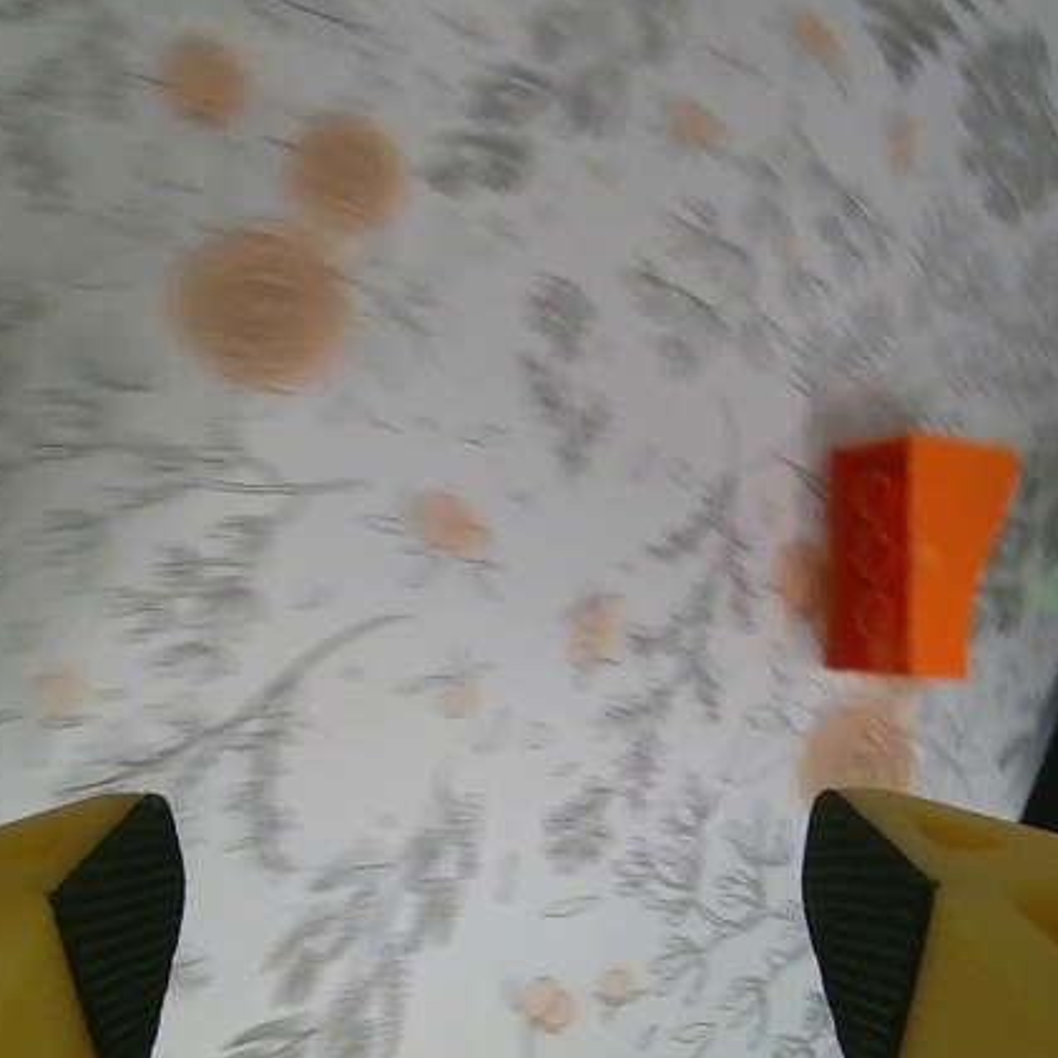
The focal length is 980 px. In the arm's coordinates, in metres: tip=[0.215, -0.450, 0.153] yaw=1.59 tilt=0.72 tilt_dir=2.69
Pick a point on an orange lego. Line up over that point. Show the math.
Orange lego: at (910, 554)
Spot straight below the gripper: (266, 738)
Error right in the picture: about 0.157 m
Error up in the picture: about 0.041 m
Picture right, in the arm's axes = (cos(yaw), sin(yaw)) = (cos(1.59), sin(1.59)) = (-0.019, 1.000)
Picture up, in the arm's axes = (-sin(yaw), cos(yaw)) = (-1.000, -0.019)
Move = error right * picture right + error up * picture up = 0.157 * (-0.019, 1.000) + 0.041 * (-1.000, -0.019) = (-0.044, 0.156) m
New position = tip + move = (0.215, -0.450) + (-0.044, 0.156) = (0.171, -0.294) m
Distance to move = sqrt((-0.044)^2 + 0.156^2) = 0.162 m
Already lined up (within 0.02 m)? 0.162 >= 0.02, so no
